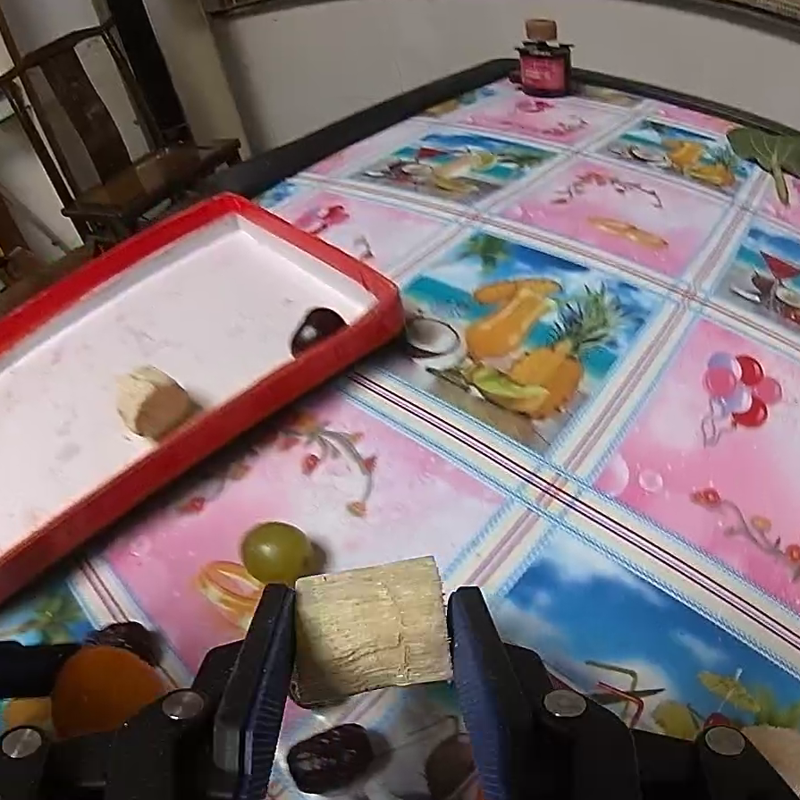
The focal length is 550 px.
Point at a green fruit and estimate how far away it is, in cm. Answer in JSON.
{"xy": [276, 552], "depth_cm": 18.7}
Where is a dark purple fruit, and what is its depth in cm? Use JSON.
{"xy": [326, 762], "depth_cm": 14.3}
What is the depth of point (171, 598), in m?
0.202
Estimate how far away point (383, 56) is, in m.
1.325
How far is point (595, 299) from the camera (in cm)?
26.3
